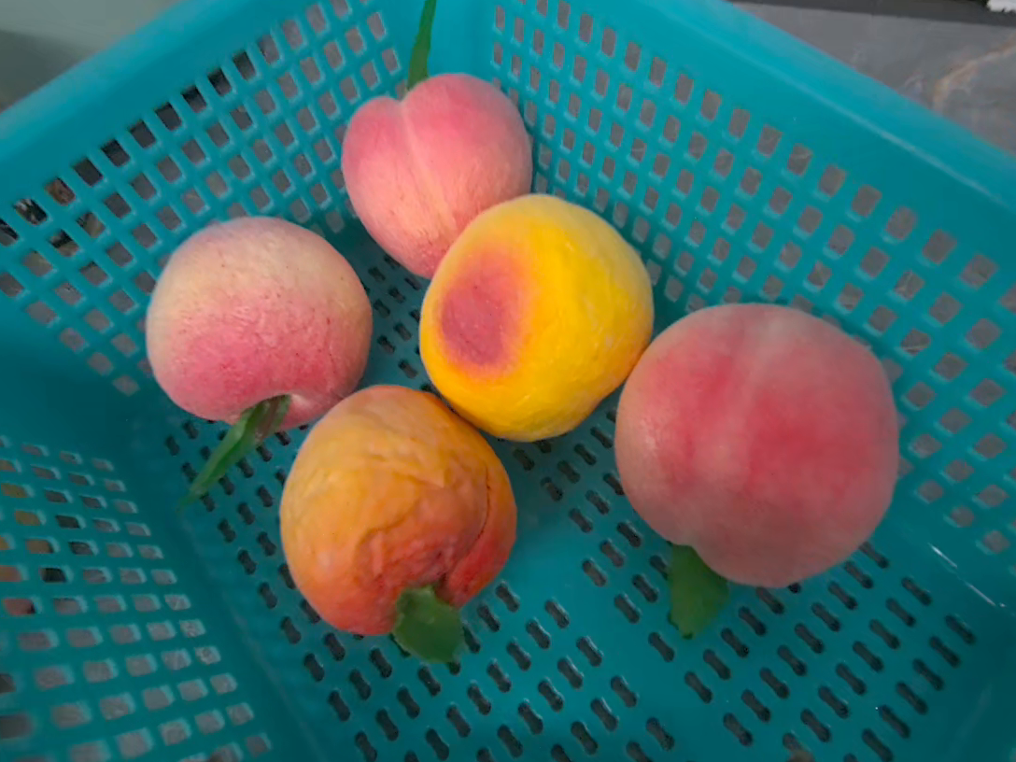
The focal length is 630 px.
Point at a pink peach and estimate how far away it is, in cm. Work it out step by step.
Pixel: (433, 147)
Opposite edges: (362, 221), (504, 96)
Apparent size = √((504 − 362)² + (221 − 96)²) = 189 px
Actual size ≈ 6.8 cm
Depth = focal length × actual size ÷ apparent size = 630 × 6.8 ÷ 189 = 22.7 cm
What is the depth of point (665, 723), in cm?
19.7
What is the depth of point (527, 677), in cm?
20.6
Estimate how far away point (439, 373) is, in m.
0.20
